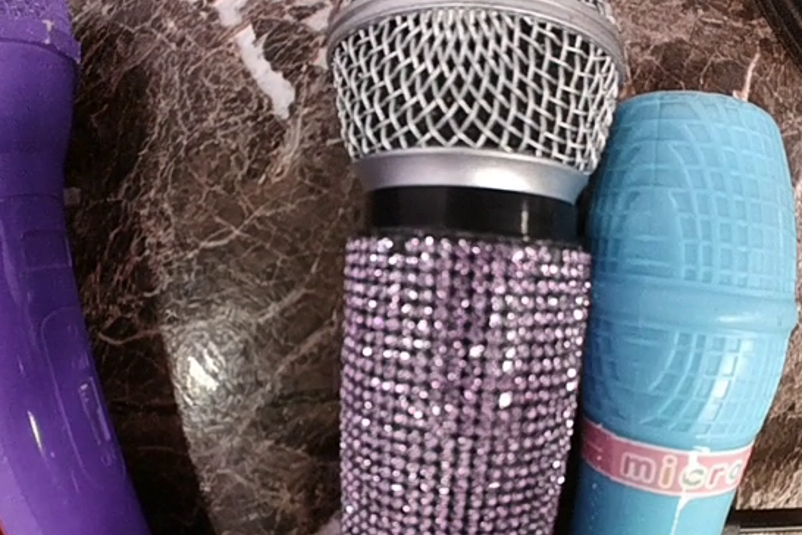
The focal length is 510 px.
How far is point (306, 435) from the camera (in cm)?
11.0
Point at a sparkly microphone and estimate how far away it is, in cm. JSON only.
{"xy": [479, 81], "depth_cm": 6.1}
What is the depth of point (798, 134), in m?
0.11
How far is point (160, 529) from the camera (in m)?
0.11
